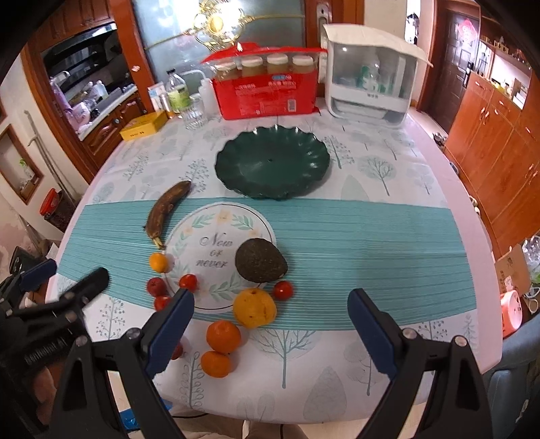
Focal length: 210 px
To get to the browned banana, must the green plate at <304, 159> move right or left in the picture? Left.
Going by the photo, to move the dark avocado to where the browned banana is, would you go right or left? Left.
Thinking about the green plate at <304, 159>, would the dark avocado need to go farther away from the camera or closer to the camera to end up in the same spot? Farther.
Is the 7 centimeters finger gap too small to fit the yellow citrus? No.
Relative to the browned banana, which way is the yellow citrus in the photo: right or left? Right.
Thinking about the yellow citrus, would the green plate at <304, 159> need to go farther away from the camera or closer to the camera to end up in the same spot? Closer.
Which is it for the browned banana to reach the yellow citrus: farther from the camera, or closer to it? Closer.
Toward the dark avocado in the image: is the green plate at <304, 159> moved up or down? Down.
